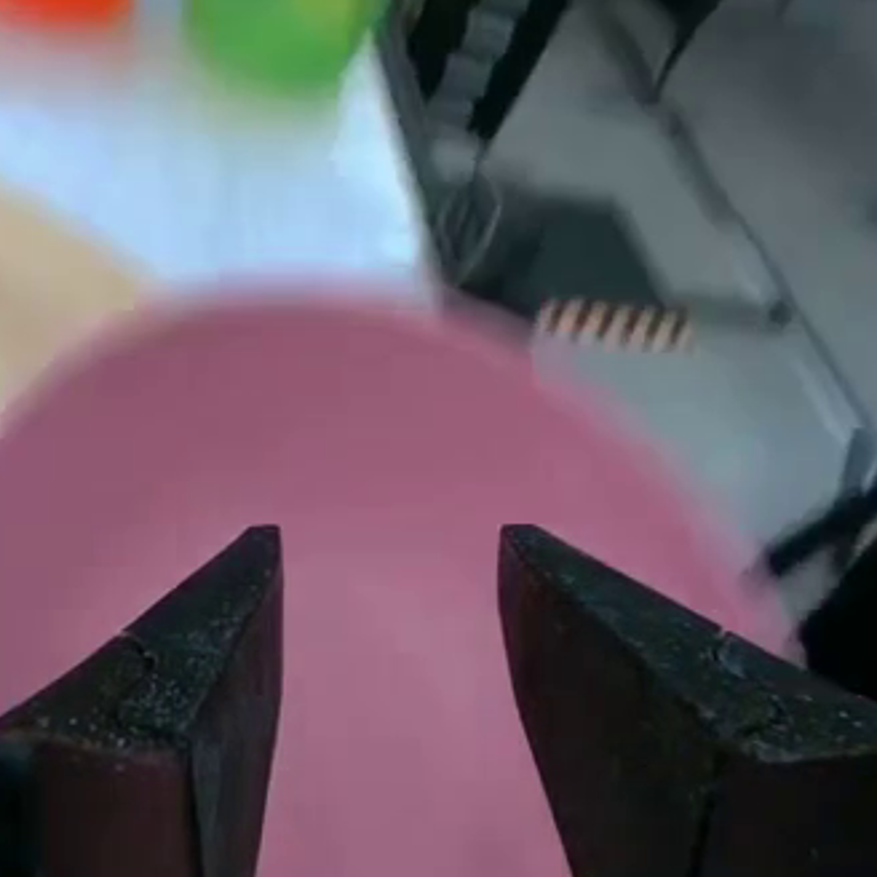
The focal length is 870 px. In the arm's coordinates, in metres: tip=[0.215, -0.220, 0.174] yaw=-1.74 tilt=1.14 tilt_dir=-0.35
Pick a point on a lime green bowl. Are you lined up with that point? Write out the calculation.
Lime green bowl: at (271, 17)
Going straight down, the gripper lands at: (163, 850)
Error right in the picture ≈ 0.006 m
Error up in the picture ≈ 0.425 m
Picture right, in the arm's axes = (cos(yaw), sin(yaw)) = (cos(-1.74), sin(-1.74)) = (-0.168, -0.986)
Picture up, in the arm's axes = (-sin(yaw), cos(yaw)) = (0.986, -0.168)
Move = error right × picture right + error up × picture up = 0.006 × (-0.168, -0.986) + 0.425 × (0.986, -0.168) = (0.418, -0.077) m
Goal = tip + move = (0.215, -0.220) + (0.418, -0.077) = (0.633, -0.297) m
Length of the move = √(0.418² + (-0.077)²) = 0.425 m
Lined up (within 0.02 m)? 0.425 ≥ 0.02, so no
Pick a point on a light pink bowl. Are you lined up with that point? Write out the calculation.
Light pink bowl: at (348, 421)
Going straight down, the gripper lands at: (163, 850)
Error right in the picture ≈ 0.018 m
Error up in the picture ≈ 0.076 m
Picture right, in the arm's axes = (cos(yaw), sin(yaw)) = (cos(-1.74), sin(-1.74)) = (-0.168, -0.986)
Picture up, in the arm's axes = (-sin(yaw), cos(yaw)) = (0.986, -0.168)
Move = error right × picture right + error up × picture up = 0.018 × (-0.168, -0.986) + 0.076 × (0.986, -0.168) = (0.072, -0.031) m
Goal = tip + move = (0.215, -0.220) + (0.072, -0.031) = (0.287, -0.251) m
Length of the move = √(0.072² + (-0.031)²) = 0.078 m
Lined up (within 0.02 m)? 0.078 ≥ 0.02, so no
